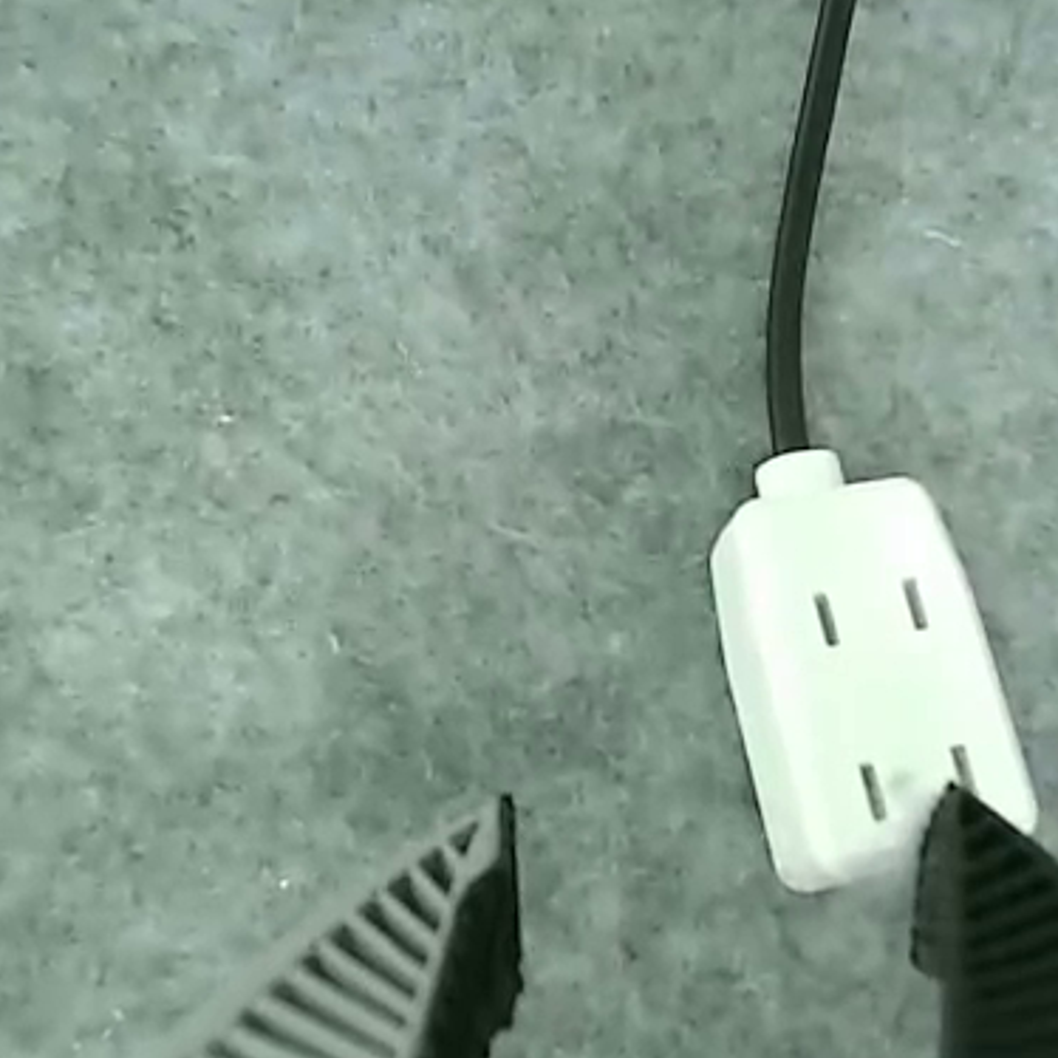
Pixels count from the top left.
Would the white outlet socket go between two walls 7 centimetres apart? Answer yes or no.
yes
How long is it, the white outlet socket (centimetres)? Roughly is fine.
5
